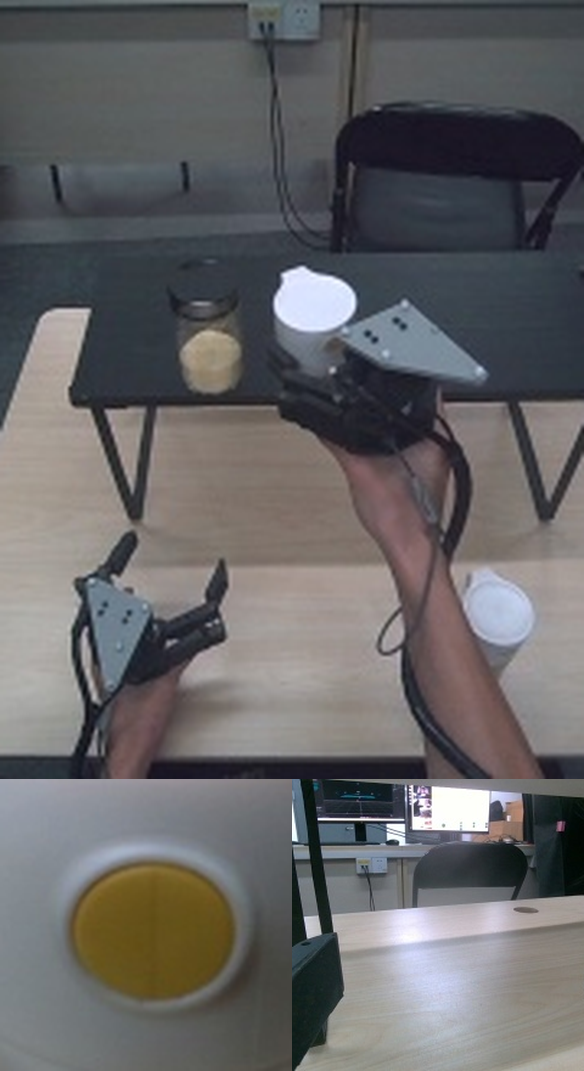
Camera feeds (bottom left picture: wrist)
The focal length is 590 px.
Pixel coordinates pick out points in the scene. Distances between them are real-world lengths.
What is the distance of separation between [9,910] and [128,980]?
0.046 ft

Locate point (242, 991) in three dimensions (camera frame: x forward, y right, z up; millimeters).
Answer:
(62, 10, -7)

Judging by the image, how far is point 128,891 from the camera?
55 mm

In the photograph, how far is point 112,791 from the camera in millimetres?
50

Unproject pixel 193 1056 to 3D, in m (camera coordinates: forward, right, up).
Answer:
(0.065, 0.005, -0.014)

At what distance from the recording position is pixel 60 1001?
0.063 m

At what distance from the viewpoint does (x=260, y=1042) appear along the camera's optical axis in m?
0.067

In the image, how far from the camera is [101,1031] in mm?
64

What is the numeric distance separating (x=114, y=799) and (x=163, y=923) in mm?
13

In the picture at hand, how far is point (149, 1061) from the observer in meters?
0.065

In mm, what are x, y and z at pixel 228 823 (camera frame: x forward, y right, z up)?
(52, 7, 9)

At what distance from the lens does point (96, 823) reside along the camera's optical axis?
5.2cm

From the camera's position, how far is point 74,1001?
0.062 metres

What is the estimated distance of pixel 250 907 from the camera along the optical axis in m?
0.057
